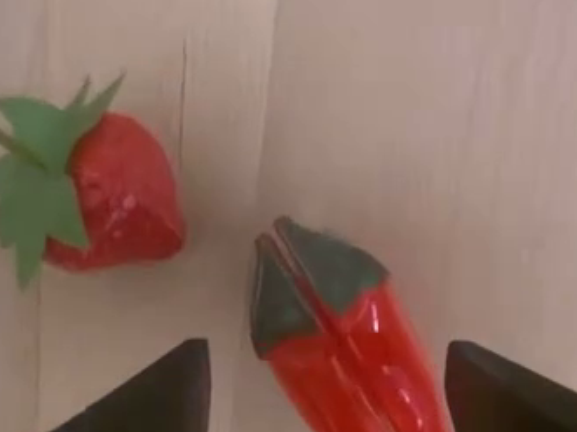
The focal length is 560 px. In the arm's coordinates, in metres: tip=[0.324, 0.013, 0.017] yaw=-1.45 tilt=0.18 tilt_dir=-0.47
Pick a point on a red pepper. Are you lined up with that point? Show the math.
Red pepper: pixel (363, 389)
Where the gripper would land: (316, 376)
Gap right in the picture ≈ 0.010 m
Gap up in the picture ≈ -0.003 m
Picture right, in the arm's axes = (cos(yaw), sin(yaw)) = (cos(-1.45), sin(-1.45)) = (0.121, -0.993)
Picture up, in the arm's axes = (-sin(yaw), cos(yaw)) = (0.993, 0.121)
Move = gap right * picture right + gap up * picture up = 0.010 * (0.121, -0.993) + (-0.003) * (0.993, 0.121) = (-0.002, -0.010) m
Target = tip + move = (0.324, 0.013) + (-0.002, -0.010) = (0.322, 0.003) m
Length of the move = sqrt((-0.002)^2 + (-0.010)^2) = 0.010 m
Lined up (within 0.02 m)? 0.010 < 0.02, so yes
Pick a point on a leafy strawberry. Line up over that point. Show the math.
Leafy strawberry: pixel (86, 192)
Where the gripper would land: (316, 376)
Gap right in the picture ≈ -0.041 m
Gap up in the picture ≈ 0.036 m
Picture right, in the arm's axes = (cos(yaw), sin(yaw)) = (cos(-1.45), sin(-1.45)) = (0.121, -0.993)
Picture up, in the arm's axes = (-sin(yaw), cos(yaw)) = (0.993, 0.121)
Move = gap right * picture right + gap up * picture up = -0.041 * (0.121, -0.993) + 0.036 * (0.993, 0.121) = (0.031, 0.045) m
Target = tip + move = (0.324, 0.013) + (0.031, 0.045) = (0.355, 0.058) m
Length of the move = sqrt(0.031^2 + 0.045^2) = 0.055 m
Already lined up (within 0.02 m)? 0.055 >= 0.02, so no
